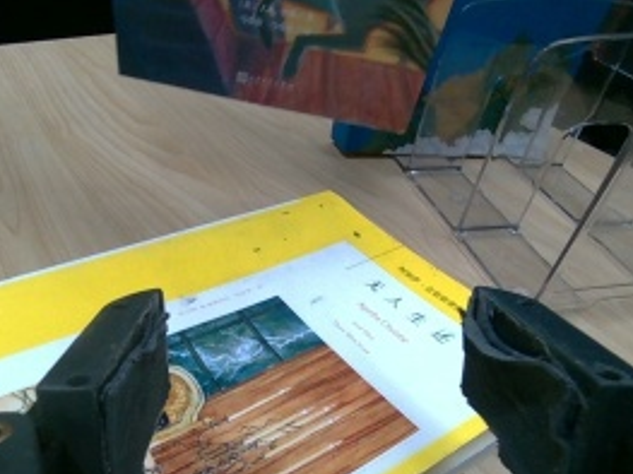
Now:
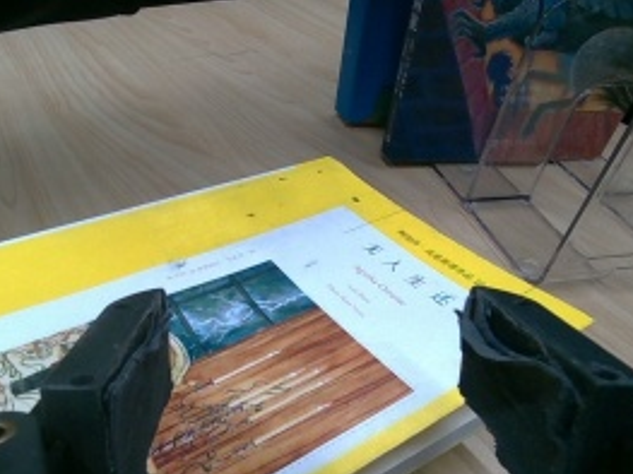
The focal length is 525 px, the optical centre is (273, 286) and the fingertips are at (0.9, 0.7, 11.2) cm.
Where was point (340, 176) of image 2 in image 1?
[341, 211]
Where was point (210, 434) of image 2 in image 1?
[228, 471]
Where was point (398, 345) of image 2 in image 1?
[402, 383]
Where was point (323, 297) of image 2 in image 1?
[329, 333]
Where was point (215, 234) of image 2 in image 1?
[223, 270]
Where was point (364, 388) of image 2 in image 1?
[372, 426]
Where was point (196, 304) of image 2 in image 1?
[208, 340]
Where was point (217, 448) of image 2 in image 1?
out of view
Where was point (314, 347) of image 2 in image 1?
[323, 384]
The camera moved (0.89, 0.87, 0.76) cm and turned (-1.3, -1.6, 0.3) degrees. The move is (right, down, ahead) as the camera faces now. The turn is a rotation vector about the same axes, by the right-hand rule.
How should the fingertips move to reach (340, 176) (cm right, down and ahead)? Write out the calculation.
In image 1: (341, 211)
Lens distortion: small
Without the rotation = (341, 211) rotated by (1.3, 1.6, -0.3) degrees = (356, 198)
Parallax in y = 198 − 176 = 22 px
Pixels from centre = 198 − 286 = -88 px
Depth = (focal length × move down − pixels from centre × move ahead) ÷ parallax = (525 × 0.87 − (-88) × 0.76) ÷ 22 = (456.75 − (-66.88)) ÷ 22 = 523.63 ÷ 22 = 23.8 cm
Right of the camera = (x − centre x) × depth ÷ focal length = (340 − 273) × 23.8 ÷ 525 = 3.0 cm
Down from the camera = (y − centre y) × depth ÷ focal length = (176 − 286) × 23.8 ÷ 525 = -5.0 cm
From the fingertips = (right, down, depth) − fingertips = (3.0, -5.0, 23.8) − (0.9, 0.7, 11.2) = (2.1, -5.7, 12.6) cm
Between the fingers? no
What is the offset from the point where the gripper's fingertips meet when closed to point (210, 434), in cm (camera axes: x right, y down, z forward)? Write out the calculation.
In image 1: (228, 471)
Lens distortion: small
Without the rotation = (228, 471) rotated by (1.3, 1.6, -0.3) degrees = (244, 458)
Parallax in x = 244 − 210 = 34 px
Pixels from centre = 244 − 273 = -29 px
Depth = (focal length × move right − pixels from centre × move ahead) ÷ parallax = (525 × 0.89 − (-29) × 0.76) ÷ 34 = (467.25 − (-22.04)) ÷ 34 = 489.29 ÷ 34 = 14.4 cm
Right of the camera = (x − centre x) × depth ÷ focal length = (210 − 273) × 14.4 ÷ 525 = -1.7 cm
Down from the camera = (y − centre y) × depth ÷ focal length = (434 − 286) × 14.4 ÷ 525 = 4.1 cm
From the fingertips = (right, down, depth) − fingertips = (-1.7, 4.1, 14.4) − (0.9, 0.7, 11.2) = (-2.6, 3.4, 3.2) cm
Between the fingers? no
